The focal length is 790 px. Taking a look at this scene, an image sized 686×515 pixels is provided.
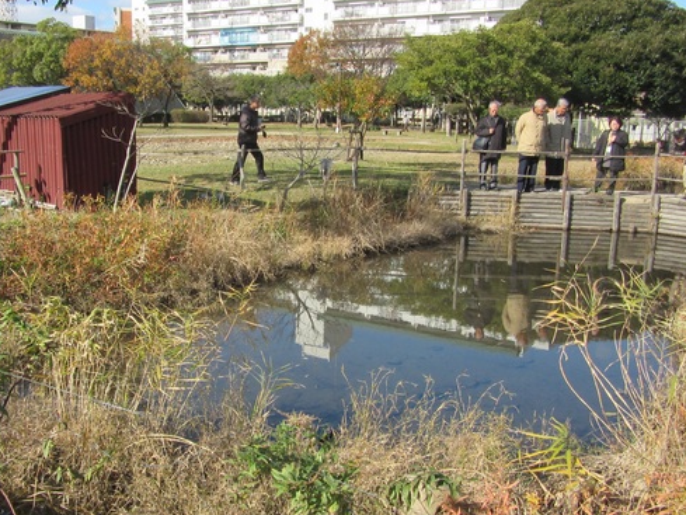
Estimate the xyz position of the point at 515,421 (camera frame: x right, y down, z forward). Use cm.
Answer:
(127, 121, 585)

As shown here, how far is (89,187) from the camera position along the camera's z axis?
11052mm

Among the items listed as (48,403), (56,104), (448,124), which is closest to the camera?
(48,403)

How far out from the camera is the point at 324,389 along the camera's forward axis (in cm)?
649

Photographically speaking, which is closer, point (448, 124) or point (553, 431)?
point (553, 431)

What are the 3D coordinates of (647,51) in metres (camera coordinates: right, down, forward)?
(12.29, -8.33, 31.93)

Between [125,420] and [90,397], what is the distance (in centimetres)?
26

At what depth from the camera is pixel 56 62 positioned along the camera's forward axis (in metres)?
43.2

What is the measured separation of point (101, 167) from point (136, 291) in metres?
3.97

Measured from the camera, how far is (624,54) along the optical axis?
104 feet

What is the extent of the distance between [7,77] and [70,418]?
43383 millimetres

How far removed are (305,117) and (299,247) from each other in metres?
43.7

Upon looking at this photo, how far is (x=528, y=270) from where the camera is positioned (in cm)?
1154

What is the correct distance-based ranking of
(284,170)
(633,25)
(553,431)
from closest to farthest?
1. (553,431)
2. (284,170)
3. (633,25)

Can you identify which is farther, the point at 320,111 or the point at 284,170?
the point at 320,111

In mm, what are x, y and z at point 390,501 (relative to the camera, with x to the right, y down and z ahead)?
(214, 1098, 3578)

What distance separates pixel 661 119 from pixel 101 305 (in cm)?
3608

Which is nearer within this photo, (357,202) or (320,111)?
(357,202)

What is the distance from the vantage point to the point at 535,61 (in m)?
26.9

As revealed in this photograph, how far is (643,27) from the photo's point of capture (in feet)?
110

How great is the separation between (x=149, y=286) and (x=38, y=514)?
14.6 ft

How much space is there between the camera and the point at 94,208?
10318mm

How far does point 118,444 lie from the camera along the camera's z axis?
426 cm
